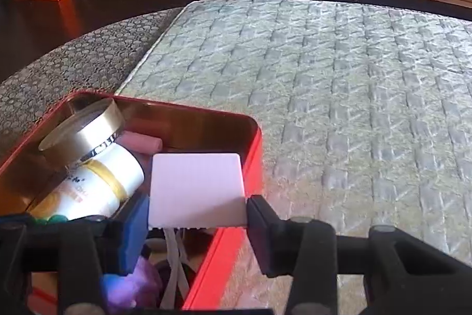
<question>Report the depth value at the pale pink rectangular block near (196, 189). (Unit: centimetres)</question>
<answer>The depth is 14.6 cm.</answer>
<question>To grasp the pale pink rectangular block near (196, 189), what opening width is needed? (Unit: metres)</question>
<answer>Probably around 0.037 m.</answer>
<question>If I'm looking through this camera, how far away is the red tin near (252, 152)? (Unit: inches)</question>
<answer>10.3 in.</answer>
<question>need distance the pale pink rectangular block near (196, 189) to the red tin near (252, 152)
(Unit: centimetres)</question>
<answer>I get 12.0 cm.</answer>
